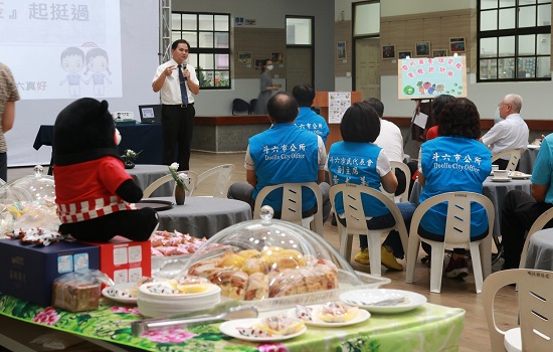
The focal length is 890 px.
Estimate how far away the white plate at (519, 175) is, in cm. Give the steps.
Endpoints: (508, 174), (531, 175)
Real size ~ 17.4 cm
Size in the image = sqrt((531 - 508)**2 + (175 - 174)**2) = 23 px
Depth = focal length * real size / size in the image = 890 * 17.4 / 23 = 673.3 cm
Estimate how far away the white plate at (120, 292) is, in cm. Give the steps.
Endpoints: (101, 292), (137, 292)
Real size ~ 11.3 cm
Size in the image = 137 - 101 = 36 px
Depth = focal length * real size / size in the image = 890 * 11.3 / 36 = 279.4 cm
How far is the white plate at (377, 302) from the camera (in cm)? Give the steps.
Endpoints: (340, 300), (427, 300)
Real size ~ 26.1 cm
Size in the image = 427 - 340 = 87 px
Depth = focal length * real size / size in the image = 890 * 26.1 / 87 = 267.0 cm
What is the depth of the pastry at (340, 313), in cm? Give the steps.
Endpoints: (318, 312), (357, 312)
Real size ~ 11.2 cm
Size in the image = 357 - 318 = 39 px
Depth = focal length * real size / size in the image = 890 * 11.2 / 39 = 255.6 cm
